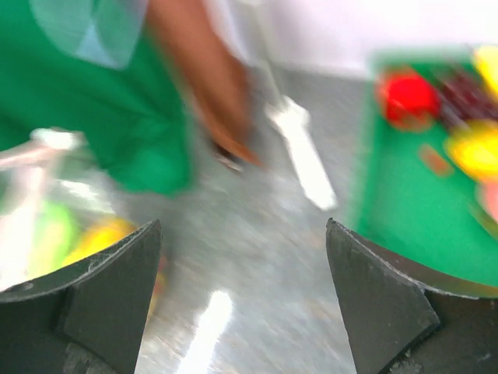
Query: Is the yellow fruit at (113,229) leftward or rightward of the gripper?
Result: Left
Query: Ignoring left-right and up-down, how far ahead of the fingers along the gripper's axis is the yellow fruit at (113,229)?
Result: 14.1 centimeters
